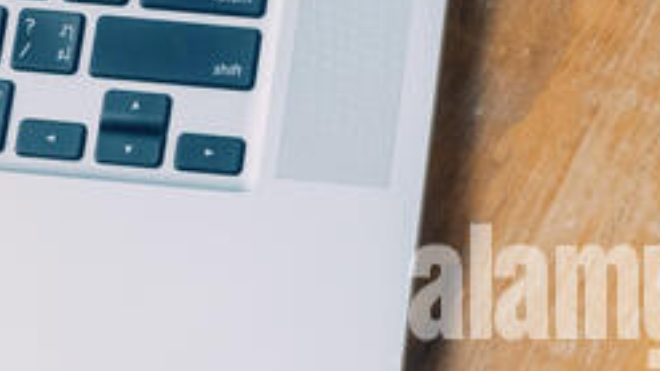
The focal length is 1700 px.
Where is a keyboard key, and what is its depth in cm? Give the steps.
Position in the image: (175, 54)
Edges: (94, 46), (255, 60)
Apparent size = √((255 - 94)² + (60 - 46)²) = 162 px
True size ≈ 3.9 cm
Depth = focal length × true size / apparent size = 1700 × 3.9 / 162 = 40.9 cm
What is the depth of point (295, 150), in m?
0.42
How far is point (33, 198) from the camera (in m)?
0.42
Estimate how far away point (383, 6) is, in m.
0.43
